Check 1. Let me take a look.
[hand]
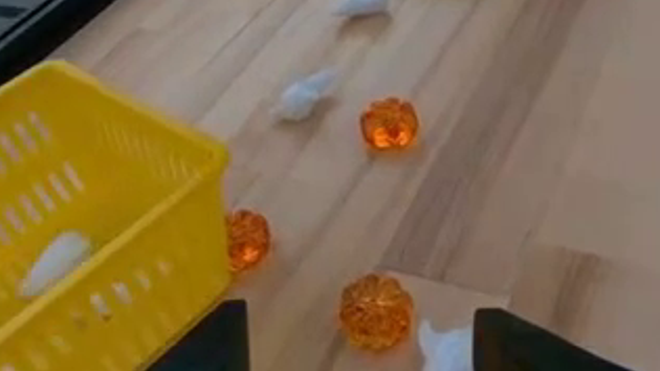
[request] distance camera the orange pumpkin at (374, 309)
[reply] 8.0 in.
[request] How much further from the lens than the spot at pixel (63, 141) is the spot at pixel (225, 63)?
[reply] 3.1 in.
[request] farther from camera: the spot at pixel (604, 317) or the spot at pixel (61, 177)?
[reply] The spot at pixel (61, 177).
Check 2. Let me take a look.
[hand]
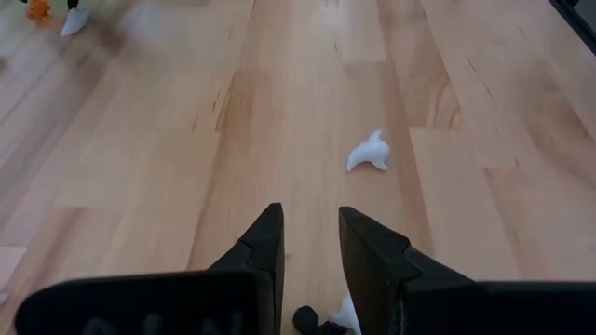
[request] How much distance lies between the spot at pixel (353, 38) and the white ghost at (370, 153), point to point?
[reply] 5.7 in.
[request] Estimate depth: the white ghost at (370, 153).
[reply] 7.9 in.
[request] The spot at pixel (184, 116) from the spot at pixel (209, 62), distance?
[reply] 2.6 in.
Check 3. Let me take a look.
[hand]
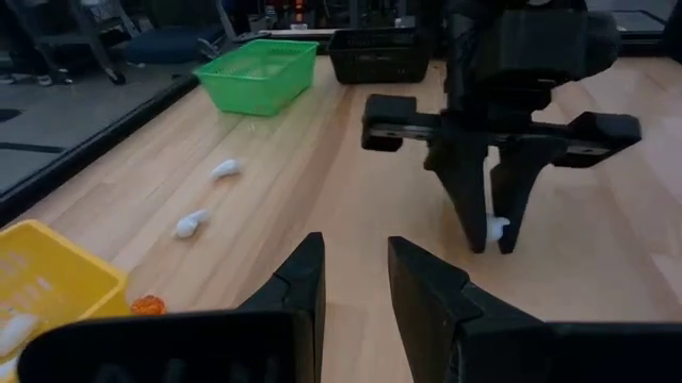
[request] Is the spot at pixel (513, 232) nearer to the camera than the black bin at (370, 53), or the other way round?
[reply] The spot at pixel (513, 232).
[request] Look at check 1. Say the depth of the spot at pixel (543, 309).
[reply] 8.0 in.
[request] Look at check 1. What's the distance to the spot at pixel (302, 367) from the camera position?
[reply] 8.1 in.
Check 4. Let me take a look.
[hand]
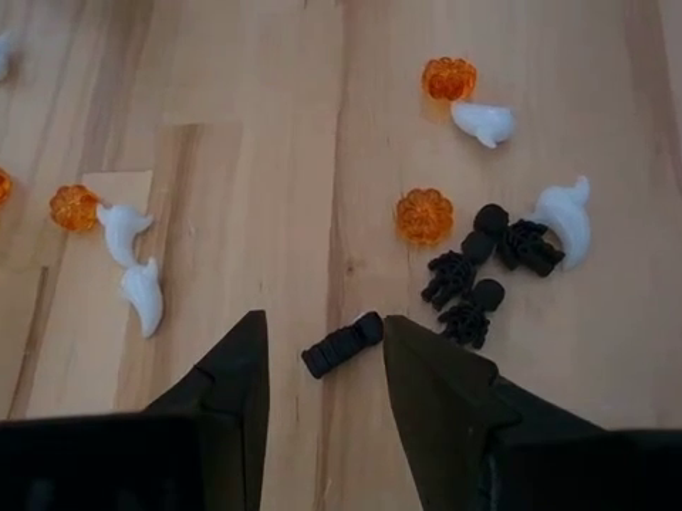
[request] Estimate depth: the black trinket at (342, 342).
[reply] 7.0 in.
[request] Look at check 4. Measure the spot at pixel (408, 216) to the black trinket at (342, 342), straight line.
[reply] 2.3 in.
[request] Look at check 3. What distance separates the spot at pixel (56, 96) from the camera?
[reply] 113.2 in.
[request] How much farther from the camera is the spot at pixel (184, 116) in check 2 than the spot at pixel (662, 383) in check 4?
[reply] 2.4 in.
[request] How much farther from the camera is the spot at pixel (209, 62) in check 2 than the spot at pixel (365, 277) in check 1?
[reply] 2.1 in.
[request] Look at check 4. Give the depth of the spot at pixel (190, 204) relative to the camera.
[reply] 8.5 in.
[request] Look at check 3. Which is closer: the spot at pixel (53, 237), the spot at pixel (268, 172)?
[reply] The spot at pixel (53, 237).
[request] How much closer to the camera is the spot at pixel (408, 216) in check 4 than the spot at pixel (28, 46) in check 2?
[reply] 3.2 in.
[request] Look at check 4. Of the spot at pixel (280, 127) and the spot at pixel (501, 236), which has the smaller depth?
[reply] The spot at pixel (501, 236).
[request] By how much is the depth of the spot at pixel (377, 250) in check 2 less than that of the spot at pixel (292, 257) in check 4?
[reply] 5.0 in.
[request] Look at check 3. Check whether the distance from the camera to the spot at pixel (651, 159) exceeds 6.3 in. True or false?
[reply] True.
